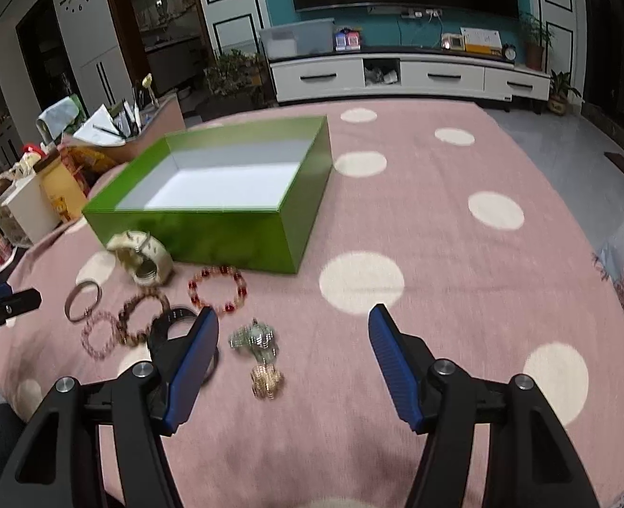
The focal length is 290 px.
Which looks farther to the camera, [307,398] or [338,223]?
[338,223]

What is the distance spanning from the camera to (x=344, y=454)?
15.2 centimetres

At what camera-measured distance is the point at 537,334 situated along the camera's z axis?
178 millimetres

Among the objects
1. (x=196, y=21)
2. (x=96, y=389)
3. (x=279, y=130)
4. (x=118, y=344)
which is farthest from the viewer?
(x=196, y=21)

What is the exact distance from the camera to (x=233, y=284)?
26.6 cm

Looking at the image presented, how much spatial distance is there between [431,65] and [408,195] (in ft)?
5.63

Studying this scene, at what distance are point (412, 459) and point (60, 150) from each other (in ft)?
2.31

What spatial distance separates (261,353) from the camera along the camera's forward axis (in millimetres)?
208

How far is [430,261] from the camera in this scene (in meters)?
0.25

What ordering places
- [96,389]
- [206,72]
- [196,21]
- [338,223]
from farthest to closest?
[196,21]
[206,72]
[338,223]
[96,389]

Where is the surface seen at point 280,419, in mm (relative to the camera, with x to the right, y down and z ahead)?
(-19, 112, 174)

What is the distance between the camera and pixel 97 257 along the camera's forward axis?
324mm

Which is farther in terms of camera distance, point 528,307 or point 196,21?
point 196,21

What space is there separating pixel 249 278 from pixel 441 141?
1.192 feet

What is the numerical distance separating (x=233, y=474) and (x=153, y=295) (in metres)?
0.19

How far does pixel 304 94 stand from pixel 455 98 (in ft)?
3.41

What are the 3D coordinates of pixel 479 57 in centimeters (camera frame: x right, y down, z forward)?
(113.0, -125.3, 135.6)

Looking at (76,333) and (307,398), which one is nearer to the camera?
(307,398)

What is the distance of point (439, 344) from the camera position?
0.20m

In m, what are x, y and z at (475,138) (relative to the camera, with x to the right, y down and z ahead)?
(0.279, -0.188, 0.410)

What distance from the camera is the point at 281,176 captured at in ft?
1.27

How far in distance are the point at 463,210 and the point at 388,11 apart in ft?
6.65

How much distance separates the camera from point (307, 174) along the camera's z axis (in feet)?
0.90
